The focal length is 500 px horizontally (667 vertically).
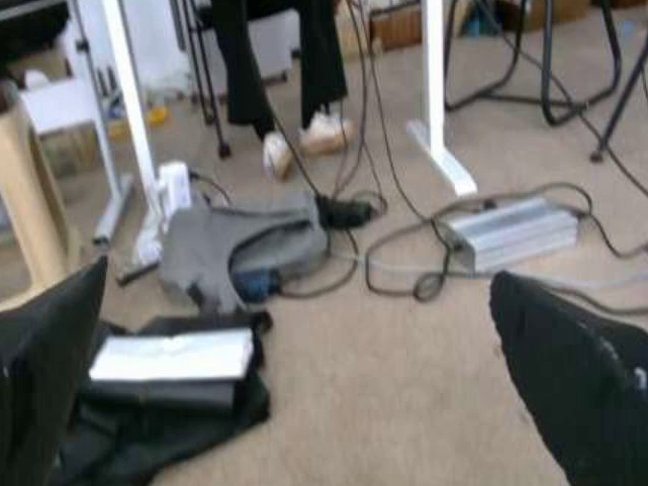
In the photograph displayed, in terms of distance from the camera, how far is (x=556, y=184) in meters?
1.44

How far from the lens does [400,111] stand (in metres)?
2.18

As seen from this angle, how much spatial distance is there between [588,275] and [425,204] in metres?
0.47

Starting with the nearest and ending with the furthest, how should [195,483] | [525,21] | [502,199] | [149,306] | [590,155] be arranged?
[195,483]
[149,306]
[502,199]
[590,155]
[525,21]

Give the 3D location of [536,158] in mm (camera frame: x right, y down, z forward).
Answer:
(631, -188, 1595)

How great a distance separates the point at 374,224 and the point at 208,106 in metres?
1.38

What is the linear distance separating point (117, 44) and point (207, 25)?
658mm

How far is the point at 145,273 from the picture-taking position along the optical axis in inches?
53.01

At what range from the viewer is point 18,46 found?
6.495 feet

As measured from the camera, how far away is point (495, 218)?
1213 mm

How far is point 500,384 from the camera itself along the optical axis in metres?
0.86

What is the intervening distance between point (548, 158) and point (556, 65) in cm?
85.4

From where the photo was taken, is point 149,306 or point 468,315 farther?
point 149,306

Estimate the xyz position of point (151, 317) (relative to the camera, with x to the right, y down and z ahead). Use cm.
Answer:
(-42.6, 13.7, 117.0)

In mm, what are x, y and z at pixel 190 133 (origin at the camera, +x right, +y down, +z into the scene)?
(-675, -413, 2458)

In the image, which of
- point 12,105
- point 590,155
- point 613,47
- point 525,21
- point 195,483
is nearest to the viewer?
point 195,483

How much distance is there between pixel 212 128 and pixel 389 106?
853 mm

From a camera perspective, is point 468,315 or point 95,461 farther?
point 468,315

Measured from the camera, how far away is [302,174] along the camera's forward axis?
5.814ft

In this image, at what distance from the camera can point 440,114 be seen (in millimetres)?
1676

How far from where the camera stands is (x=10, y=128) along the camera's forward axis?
947 mm

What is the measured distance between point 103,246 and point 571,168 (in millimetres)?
1402

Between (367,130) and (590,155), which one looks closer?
(590,155)
